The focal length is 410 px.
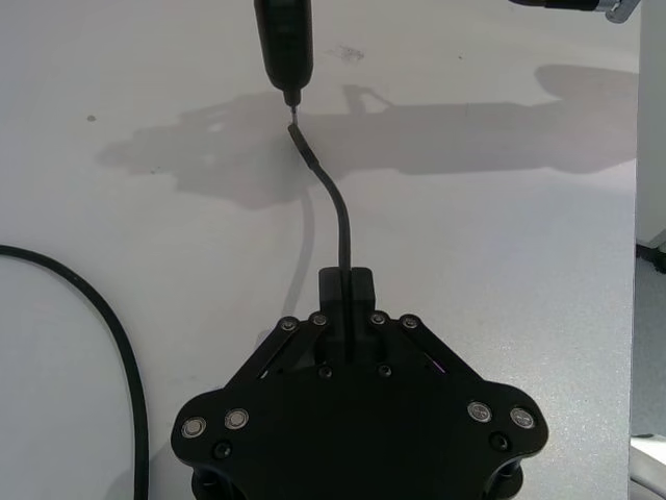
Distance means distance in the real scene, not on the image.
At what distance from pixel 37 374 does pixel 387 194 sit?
0.19m

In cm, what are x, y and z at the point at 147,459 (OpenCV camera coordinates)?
(-7.4, 8.5, 16.0)

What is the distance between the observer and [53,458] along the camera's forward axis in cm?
15.8

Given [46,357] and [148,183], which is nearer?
[46,357]

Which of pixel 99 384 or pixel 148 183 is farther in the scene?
pixel 148 183

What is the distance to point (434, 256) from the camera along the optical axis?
0.21m

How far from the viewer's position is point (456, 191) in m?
0.23

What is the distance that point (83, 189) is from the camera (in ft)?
0.76

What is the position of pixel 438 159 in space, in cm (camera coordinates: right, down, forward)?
(6.1, -4.9, 24.0)

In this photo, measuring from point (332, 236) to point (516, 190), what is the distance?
0.11m

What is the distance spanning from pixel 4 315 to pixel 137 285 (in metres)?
0.06

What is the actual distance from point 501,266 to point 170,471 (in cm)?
17.4

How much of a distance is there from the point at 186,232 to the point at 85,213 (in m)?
0.06

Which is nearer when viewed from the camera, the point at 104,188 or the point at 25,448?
the point at 25,448

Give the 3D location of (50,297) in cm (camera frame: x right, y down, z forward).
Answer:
(-14.0, 2.6, 20.1)

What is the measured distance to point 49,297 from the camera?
201mm

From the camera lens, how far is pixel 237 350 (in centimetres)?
18.5

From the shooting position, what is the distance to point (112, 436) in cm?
16.6

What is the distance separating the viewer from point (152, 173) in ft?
0.77

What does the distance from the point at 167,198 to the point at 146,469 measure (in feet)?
0.44

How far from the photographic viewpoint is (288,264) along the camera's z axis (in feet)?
0.68
